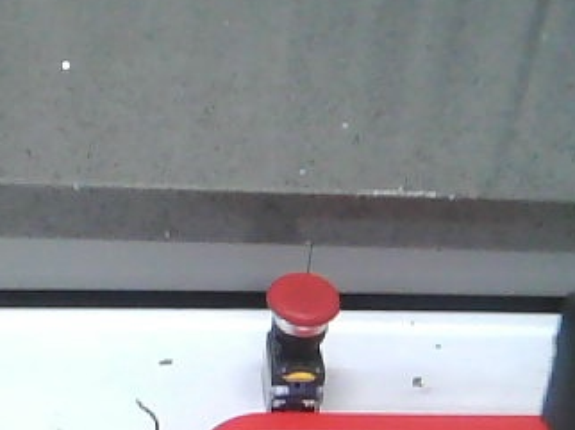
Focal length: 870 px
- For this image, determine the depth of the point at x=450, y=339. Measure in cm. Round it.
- It's roughly 56 cm from the lens.
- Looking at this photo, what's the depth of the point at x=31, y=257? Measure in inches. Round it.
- The depth is 21 in.
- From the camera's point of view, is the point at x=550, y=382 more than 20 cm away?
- No.
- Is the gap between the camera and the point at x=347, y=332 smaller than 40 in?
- Yes.
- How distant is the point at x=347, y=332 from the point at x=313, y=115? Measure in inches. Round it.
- Around 6 in, point to point.
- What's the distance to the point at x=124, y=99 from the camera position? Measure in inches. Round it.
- About 23 in.
